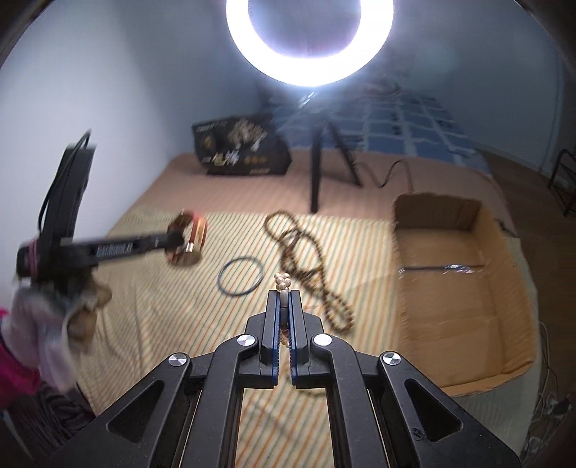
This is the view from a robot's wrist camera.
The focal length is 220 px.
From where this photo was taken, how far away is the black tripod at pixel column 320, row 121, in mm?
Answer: 320
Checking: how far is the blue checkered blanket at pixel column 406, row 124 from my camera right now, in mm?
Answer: 649
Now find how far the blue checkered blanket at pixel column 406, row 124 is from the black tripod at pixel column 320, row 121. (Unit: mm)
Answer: 569
